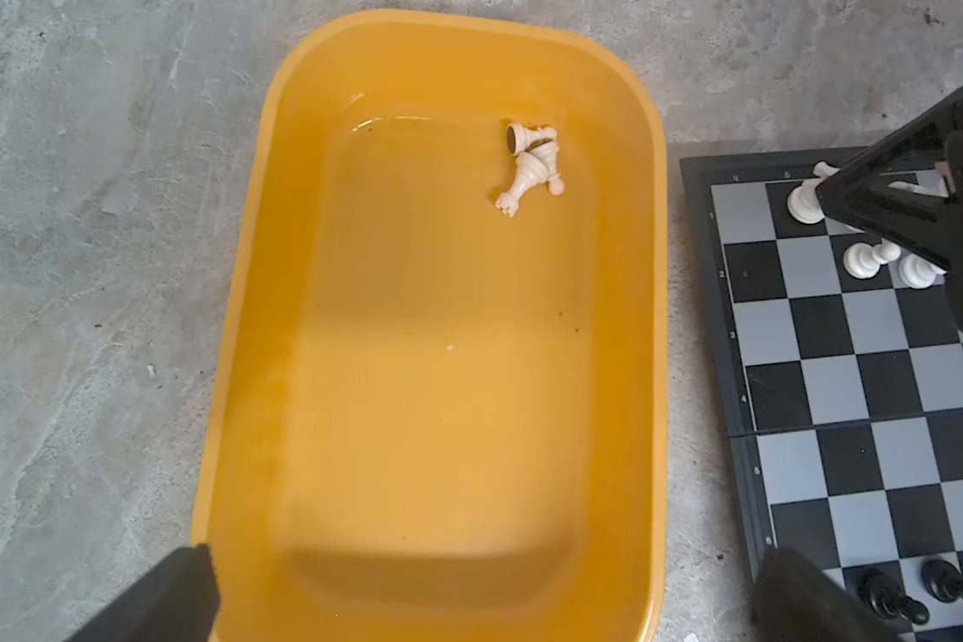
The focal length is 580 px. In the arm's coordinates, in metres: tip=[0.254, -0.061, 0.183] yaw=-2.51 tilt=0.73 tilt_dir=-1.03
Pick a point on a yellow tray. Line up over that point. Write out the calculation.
Yellow tray: at (260, 231)
Going straight down, the gripper lands at: (446, 471)
Offset right in the image ~ -0.075 m
Offset up in the image ~ 0.087 m
Image right, in the arm's axes = (cos(yaw), sin(yaw)) = (cos(-2.51), sin(-2.51)) = (-0.807, -0.590)
Image up, in the arm's axes = (-sin(yaw), cos(yaw)) = (0.590, -0.807)
Move = offset right * image right + offset up * image up = -0.075 * (-0.807, -0.590) + 0.087 * (0.590, -0.807) = (0.112, -0.026) m
Goal = tip + move = (0.254, -0.061) + (0.112, -0.026) = (0.366, -0.087) m
Distance to move = sqrt(0.112**2 + (-0.026)**2) = 0.115 m
Lined up before the move (within 0.02 m)? 0.115 >= 0.02, so no
